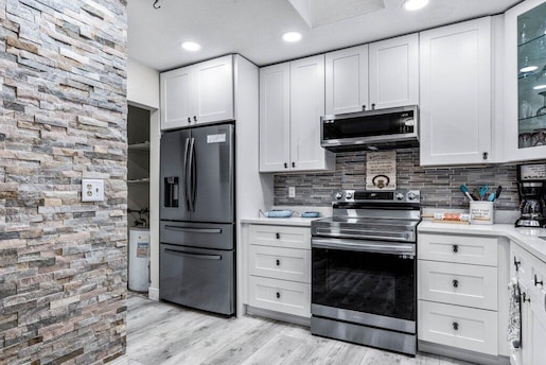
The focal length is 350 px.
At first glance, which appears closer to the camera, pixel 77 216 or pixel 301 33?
pixel 77 216

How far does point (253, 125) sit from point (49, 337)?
2273mm

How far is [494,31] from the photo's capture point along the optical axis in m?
2.48

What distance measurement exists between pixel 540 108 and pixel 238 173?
216 centimetres

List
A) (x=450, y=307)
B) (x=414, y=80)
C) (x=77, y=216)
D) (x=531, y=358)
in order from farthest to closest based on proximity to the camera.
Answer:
(x=414, y=80)
(x=450, y=307)
(x=77, y=216)
(x=531, y=358)

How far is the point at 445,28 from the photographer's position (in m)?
2.60

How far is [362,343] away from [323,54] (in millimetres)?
2335

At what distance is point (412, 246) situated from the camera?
2315 mm

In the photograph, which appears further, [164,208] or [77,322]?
[164,208]

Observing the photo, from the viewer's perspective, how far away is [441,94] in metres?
2.61

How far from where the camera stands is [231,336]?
8.54ft

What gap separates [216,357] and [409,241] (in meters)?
1.50

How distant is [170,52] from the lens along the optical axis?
3.05 metres

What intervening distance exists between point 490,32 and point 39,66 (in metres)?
2.76

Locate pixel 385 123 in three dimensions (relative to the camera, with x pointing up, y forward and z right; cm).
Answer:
(44, 265, 84)

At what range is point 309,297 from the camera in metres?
2.75

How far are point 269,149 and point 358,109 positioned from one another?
34.8 inches

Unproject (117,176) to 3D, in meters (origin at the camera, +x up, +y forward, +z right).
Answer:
(0.03, 2.03, -0.91)

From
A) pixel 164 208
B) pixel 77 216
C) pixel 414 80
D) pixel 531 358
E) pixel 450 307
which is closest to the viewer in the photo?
pixel 531 358

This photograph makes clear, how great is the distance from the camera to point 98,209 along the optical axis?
1.91 meters

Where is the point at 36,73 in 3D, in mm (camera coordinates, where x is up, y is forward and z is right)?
(516, 1671, -1129)

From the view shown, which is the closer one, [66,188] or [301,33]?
[66,188]

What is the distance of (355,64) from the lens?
2.91 meters
